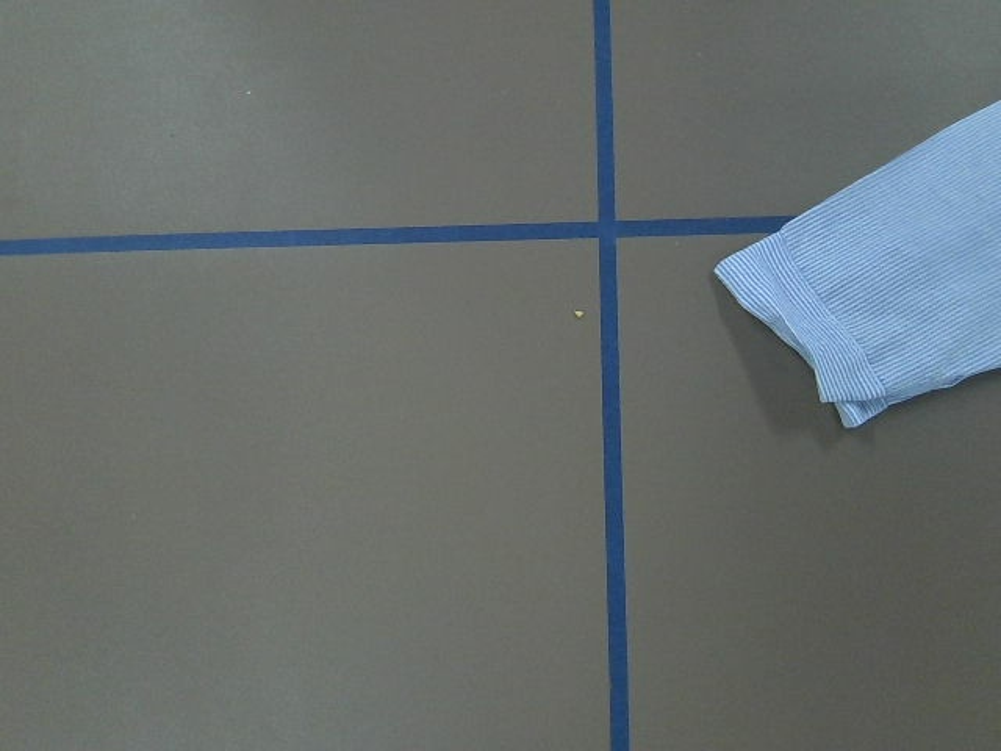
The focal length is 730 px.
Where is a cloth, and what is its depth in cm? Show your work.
Pixel: (878, 282)
Endpoints: (855, 184), (969, 376)
Apparent size = √((969 - 855)² + (376 - 184)²) = 223 px
Actual size ≈ 12.3 cm
Depth = focal length · actual size / apparent size = 730 · 12.3 / 223 = 40.3 cm
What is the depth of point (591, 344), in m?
0.42
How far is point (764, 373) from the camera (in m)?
0.41
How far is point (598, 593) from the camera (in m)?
0.40
